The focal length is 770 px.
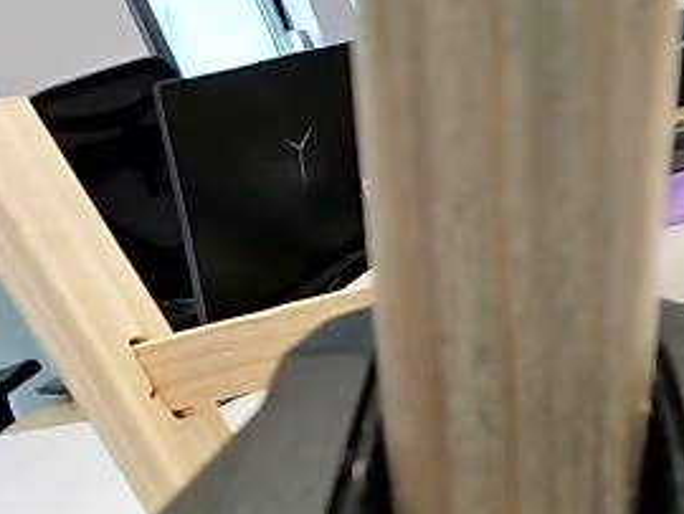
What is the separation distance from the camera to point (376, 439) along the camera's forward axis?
0.071 metres

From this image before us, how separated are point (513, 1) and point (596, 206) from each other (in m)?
0.017

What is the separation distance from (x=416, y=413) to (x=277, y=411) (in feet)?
0.045

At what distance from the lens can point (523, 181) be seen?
0.059m

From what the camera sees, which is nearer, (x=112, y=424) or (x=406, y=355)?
(x=406, y=355)

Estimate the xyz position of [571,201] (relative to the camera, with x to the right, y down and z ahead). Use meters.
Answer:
(0.018, -0.004, 0.059)

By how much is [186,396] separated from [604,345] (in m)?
0.147

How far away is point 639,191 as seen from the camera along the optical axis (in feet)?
0.192

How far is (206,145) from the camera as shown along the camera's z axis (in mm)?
694

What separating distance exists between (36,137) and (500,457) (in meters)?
0.159

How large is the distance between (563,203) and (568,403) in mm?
18

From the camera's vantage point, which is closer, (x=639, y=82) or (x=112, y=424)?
(x=639, y=82)

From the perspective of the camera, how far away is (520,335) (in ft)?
0.208

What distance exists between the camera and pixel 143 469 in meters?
0.193

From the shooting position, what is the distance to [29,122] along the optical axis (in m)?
0.196

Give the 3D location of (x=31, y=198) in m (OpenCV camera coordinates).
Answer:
(-0.066, -0.013, 0.190)

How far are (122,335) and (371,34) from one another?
0.490 feet

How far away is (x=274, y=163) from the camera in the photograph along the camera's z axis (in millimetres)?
772

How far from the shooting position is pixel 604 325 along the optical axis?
0.062 m

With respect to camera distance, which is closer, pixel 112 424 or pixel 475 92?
pixel 475 92

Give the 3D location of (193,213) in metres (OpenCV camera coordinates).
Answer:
(-0.119, -0.036, 0.690)
